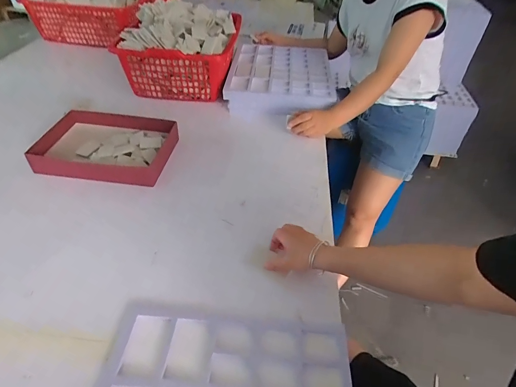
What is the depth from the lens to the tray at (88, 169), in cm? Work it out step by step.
Edges: (36, 141), (169, 157)
Actual size across the line of sight ≈ 34.2 cm
Size in pixels = sqrt((169 - 36)^2 + (157 - 141)^2) = 134 px
Focal length ≈ 340 px
Depth = focal length * actual size / size in pixels = 340 * 34.2 / 134 = 86.8 cm
